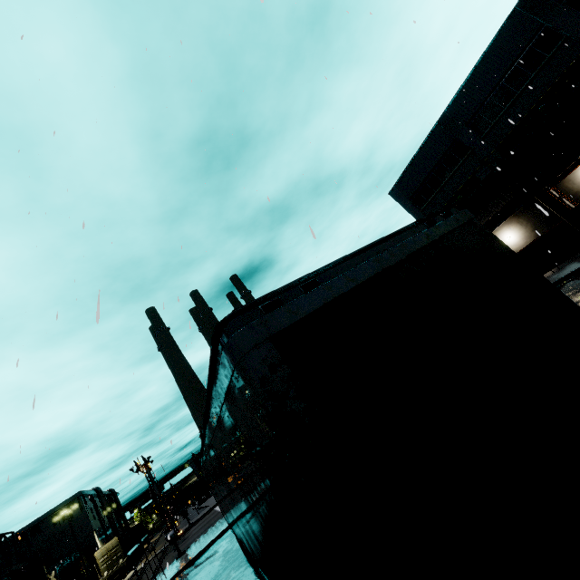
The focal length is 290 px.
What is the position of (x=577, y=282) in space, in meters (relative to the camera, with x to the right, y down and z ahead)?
(13.23, -0.35, 13.34)

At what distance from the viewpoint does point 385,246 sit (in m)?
2.22

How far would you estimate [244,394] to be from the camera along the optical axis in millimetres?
1629

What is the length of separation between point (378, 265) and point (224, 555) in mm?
19037

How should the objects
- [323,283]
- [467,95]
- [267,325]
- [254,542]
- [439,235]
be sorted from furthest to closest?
[467,95] > [254,542] > [439,235] > [323,283] > [267,325]

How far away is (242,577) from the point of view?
34.6 ft

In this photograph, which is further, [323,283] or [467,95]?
[467,95]

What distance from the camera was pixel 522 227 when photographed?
2462 cm

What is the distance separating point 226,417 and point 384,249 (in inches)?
72.6

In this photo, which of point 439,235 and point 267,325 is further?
point 439,235

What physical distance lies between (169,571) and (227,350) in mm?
25232

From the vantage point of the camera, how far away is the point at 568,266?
1603cm

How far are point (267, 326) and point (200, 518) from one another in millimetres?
43008

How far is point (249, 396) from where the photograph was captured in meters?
1.55

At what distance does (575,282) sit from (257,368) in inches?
719

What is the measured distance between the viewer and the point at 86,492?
59469 millimetres

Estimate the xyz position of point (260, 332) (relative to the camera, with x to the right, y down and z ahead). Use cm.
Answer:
(-15, 22, 150)

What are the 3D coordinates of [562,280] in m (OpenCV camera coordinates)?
(13.95, -0.49, 14.86)

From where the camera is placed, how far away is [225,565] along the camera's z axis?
13.2 meters

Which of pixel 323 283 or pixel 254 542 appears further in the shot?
pixel 254 542

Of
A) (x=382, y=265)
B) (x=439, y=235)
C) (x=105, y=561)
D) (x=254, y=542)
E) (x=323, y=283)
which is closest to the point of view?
(x=323, y=283)

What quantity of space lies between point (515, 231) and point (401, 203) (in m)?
10.9

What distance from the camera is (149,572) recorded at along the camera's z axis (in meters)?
24.7
